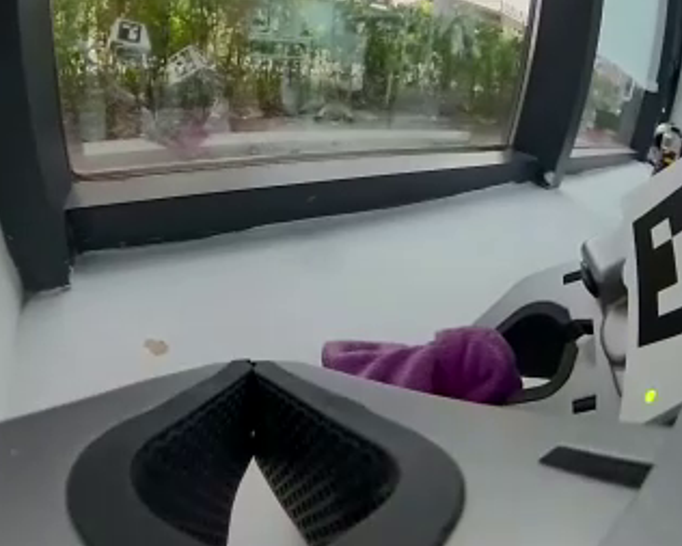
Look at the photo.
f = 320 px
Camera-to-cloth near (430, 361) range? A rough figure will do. 18 cm or so.
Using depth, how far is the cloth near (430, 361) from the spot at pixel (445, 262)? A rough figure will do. 23 cm
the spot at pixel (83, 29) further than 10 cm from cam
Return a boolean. true
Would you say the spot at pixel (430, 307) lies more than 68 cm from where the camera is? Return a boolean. false
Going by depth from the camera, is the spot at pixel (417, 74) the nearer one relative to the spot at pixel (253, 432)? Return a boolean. false
